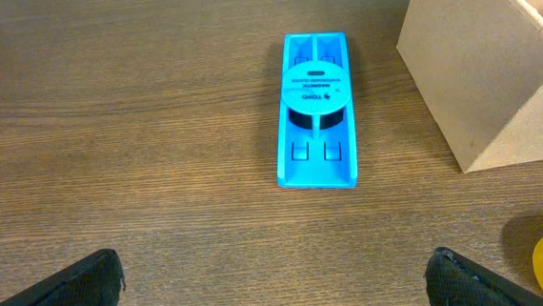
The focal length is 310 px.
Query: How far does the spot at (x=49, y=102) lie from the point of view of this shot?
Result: The spot at (x=49, y=102) sits about 28.6 cm away.
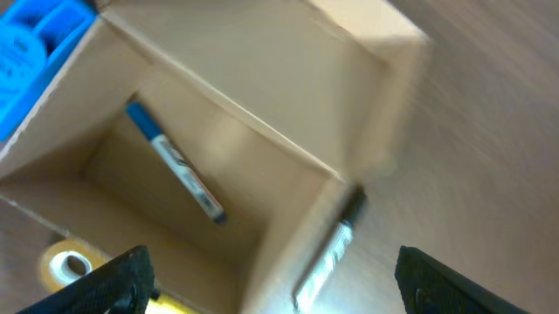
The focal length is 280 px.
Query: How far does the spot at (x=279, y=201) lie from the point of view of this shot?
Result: The spot at (x=279, y=201) sits about 29.0 cm away.
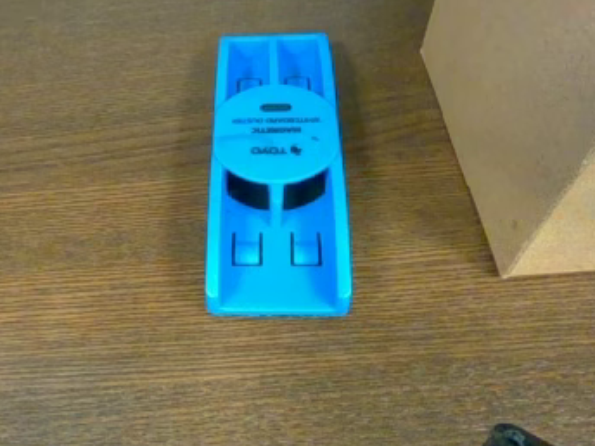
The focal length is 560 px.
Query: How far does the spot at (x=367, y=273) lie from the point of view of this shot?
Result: The spot at (x=367, y=273) sits about 22.6 cm away.
